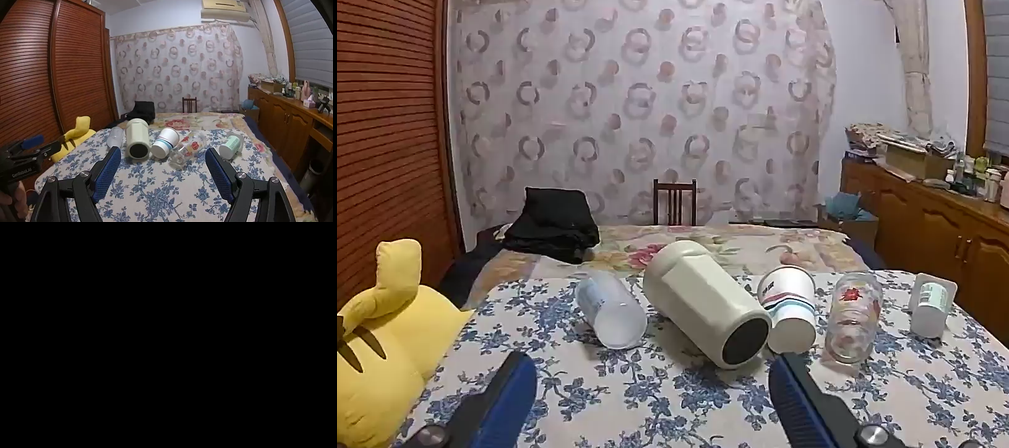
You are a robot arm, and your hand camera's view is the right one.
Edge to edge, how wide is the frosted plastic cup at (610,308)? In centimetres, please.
5.5 cm
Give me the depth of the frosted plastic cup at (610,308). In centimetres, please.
37.4 cm
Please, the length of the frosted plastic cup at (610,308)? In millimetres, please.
88 mm
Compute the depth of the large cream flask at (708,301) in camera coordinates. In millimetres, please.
347 mm
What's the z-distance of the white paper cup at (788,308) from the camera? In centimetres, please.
36.0 cm
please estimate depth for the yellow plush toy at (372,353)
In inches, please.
19.1 in
